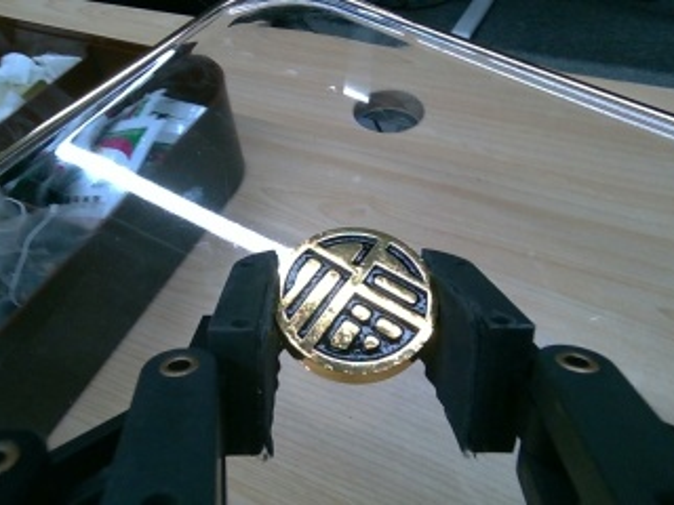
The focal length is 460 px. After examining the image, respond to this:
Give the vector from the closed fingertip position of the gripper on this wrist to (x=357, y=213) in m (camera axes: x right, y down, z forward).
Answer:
(0.010, -0.029, 0.159)

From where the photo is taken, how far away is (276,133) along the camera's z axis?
0.319 meters

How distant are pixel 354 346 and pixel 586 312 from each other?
0.184m

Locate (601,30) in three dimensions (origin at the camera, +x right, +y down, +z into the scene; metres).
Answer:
(0.878, -0.742, 1.572)

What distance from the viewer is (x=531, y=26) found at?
1.617 metres

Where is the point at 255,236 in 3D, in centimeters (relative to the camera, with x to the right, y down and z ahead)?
(-4.7, -0.9, 26.3)

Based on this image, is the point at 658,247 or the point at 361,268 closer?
the point at 361,268

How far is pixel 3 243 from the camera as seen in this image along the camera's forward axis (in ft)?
0.639

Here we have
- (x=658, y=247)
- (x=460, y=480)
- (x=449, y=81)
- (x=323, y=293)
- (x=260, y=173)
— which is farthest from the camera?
(x=449, y=81)

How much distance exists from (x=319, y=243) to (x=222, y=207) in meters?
0.189

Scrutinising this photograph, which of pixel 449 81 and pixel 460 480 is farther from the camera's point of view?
pixel 449 81

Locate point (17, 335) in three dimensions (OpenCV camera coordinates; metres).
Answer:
(-0.121, 0.032, 0.165)

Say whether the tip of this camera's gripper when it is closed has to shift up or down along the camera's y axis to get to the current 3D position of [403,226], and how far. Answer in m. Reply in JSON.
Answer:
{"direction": "up", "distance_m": 0.022}

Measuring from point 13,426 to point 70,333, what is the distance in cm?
4.1

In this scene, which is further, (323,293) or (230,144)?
(230,144)

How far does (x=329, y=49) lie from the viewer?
38.3 centimetres

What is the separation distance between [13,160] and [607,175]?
33.3 cm

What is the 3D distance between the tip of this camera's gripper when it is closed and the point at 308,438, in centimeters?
11.2

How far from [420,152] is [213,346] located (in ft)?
0.834

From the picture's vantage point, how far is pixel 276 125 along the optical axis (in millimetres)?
324

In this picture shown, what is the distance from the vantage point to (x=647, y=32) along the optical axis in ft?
5.091

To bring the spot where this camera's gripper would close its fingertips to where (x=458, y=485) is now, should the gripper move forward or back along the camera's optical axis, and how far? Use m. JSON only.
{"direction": "forward", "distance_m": 0.071}

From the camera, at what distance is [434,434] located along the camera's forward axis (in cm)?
19.6

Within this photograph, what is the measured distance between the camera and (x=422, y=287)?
0.092m

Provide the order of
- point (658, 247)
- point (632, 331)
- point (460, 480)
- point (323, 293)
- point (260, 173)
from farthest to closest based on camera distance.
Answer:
point (260, 173), point (658, 247), point (632, 331), point (460, 480), point (323, 293)

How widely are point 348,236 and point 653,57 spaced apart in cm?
177.9

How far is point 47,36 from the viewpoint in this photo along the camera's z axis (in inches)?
12.07
